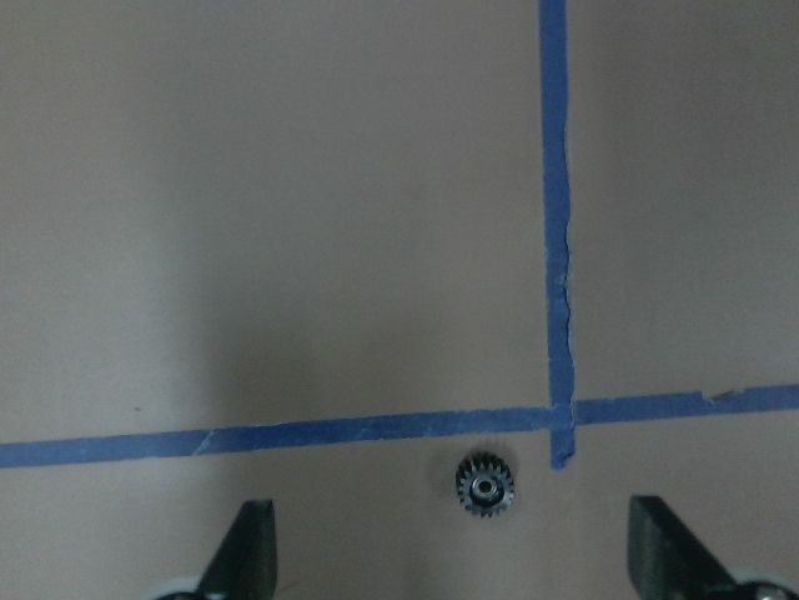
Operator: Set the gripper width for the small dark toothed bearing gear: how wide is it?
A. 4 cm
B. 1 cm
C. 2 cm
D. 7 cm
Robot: C
